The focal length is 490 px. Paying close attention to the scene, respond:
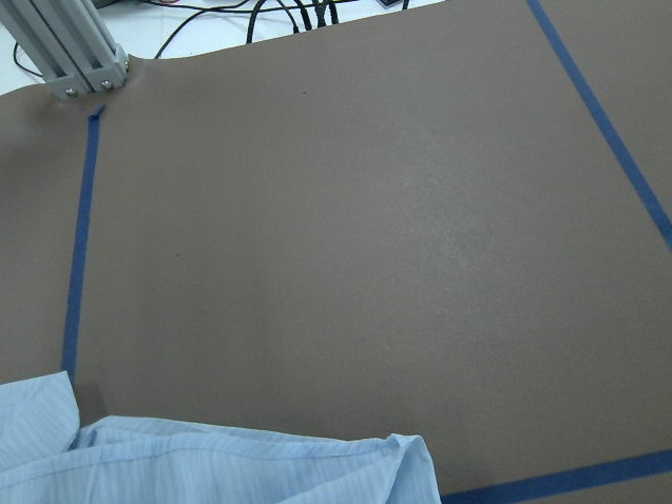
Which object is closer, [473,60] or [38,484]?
[38,484]

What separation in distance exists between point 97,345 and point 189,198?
0.403 ft

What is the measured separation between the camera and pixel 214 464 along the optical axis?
0.274 meters

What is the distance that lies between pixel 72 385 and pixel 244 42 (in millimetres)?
475

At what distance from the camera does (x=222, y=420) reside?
0.945ft

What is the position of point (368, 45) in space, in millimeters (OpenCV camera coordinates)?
(29, -184, 433)

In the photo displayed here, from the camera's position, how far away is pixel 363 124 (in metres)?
0.389

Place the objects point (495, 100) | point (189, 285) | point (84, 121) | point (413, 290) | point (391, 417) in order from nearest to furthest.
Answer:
point (391, 417) < point (413, 290) < point (189, 285) < point (495, 100) < point (84, 121)

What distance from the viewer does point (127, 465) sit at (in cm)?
28.0

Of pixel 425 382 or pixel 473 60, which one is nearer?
pixel 425 382

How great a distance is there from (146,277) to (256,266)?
3.13 inches

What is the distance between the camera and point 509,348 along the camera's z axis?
28.9cm

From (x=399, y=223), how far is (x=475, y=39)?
0.198 meters

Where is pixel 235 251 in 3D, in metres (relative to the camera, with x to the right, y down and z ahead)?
(-0.071, 0.000, 0.345)

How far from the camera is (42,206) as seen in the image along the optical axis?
38.6 cm

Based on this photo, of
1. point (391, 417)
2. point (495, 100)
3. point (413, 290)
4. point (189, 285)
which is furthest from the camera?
point (495, 100)

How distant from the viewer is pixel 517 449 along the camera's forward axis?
0.262 meters

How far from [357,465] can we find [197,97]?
0.328 metres

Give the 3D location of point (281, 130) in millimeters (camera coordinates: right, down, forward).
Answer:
(-45, -99, 397)

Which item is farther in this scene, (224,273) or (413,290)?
(224,273)

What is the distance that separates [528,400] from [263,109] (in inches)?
11.73

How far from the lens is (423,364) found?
29.0cm

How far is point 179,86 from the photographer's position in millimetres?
435
